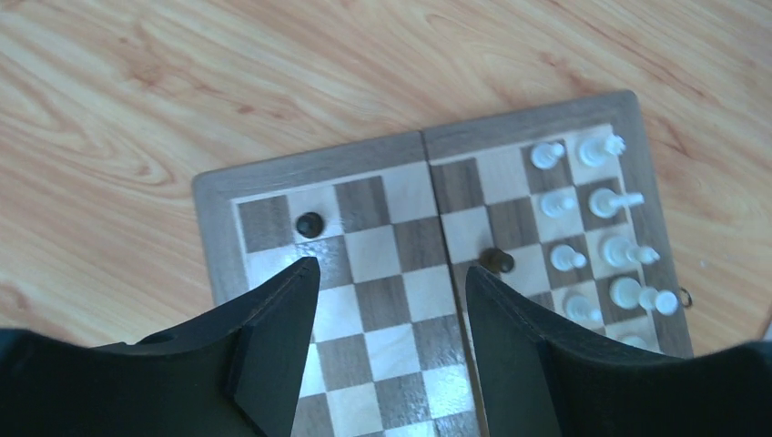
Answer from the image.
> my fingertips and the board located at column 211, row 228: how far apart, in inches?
5.5 in
